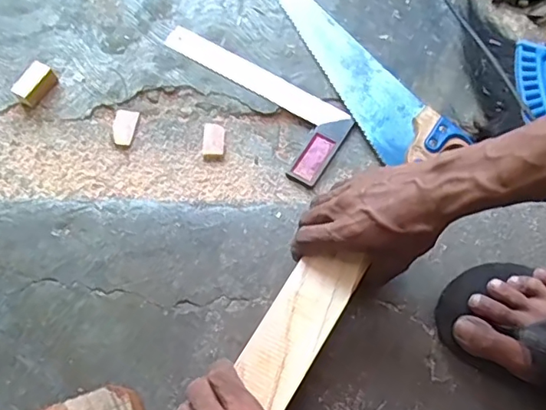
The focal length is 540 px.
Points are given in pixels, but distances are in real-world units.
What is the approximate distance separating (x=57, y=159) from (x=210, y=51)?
0.259 meters

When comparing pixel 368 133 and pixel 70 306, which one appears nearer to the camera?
pixel 70 306

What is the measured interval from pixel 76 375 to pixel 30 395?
0.139 feet

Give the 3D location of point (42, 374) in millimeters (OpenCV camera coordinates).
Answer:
(-213, 156, 511)

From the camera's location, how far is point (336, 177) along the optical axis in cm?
71.8

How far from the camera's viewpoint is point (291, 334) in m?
0.467

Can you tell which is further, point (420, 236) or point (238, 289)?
point (238, 289)

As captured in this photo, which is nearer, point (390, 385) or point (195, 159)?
point (390, 385)

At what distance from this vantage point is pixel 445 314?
1.679 feet

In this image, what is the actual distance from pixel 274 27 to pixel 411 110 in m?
0.243

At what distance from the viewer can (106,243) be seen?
0.552 m

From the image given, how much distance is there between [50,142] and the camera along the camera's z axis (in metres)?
0.741

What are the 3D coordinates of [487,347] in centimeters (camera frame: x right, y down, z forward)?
(19.8, 13.1, 48.8)

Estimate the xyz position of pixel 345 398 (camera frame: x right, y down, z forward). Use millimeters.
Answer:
(68, 181, 503)

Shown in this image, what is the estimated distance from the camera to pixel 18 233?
1.819ft

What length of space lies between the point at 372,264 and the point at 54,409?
0.296 metres

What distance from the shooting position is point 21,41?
0.796m

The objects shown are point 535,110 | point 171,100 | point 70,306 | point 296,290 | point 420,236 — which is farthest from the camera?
point 171,100

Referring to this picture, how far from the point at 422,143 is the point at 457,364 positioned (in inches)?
12.24

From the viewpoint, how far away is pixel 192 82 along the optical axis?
774mm

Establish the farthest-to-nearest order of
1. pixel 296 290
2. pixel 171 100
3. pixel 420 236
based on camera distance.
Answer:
pixel 171 100
pixel 296 290
pixel 420 236

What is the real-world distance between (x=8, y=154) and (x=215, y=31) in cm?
33.3

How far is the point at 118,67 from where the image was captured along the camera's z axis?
78.4cm
